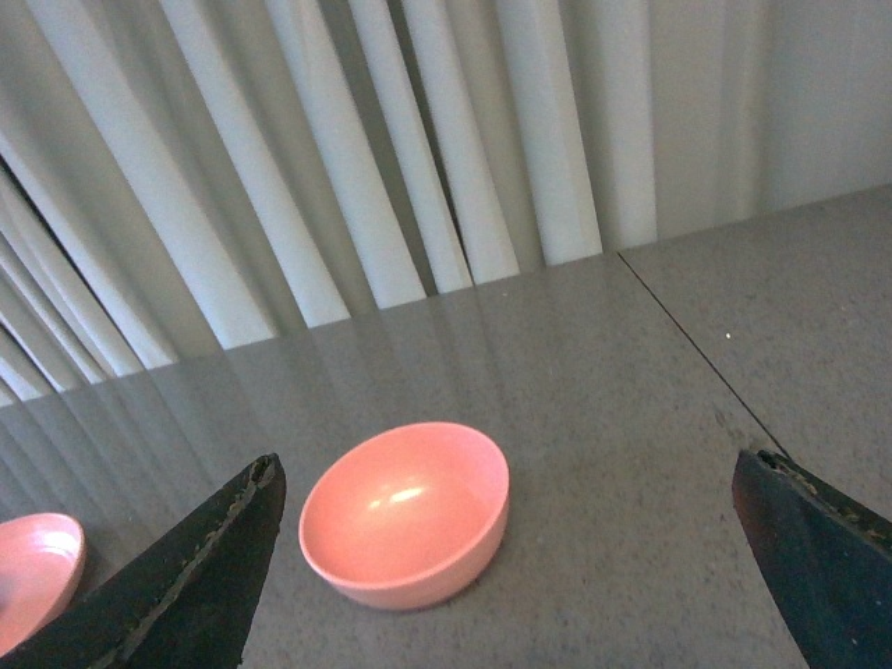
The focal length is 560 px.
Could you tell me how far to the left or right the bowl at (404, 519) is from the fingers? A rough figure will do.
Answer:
Looks like 38 millimeters to the left.
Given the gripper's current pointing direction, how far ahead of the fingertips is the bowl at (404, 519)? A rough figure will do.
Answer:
Around 200 millimeters forward.
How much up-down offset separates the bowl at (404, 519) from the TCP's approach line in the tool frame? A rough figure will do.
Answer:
Approximately 235 millimeters down.
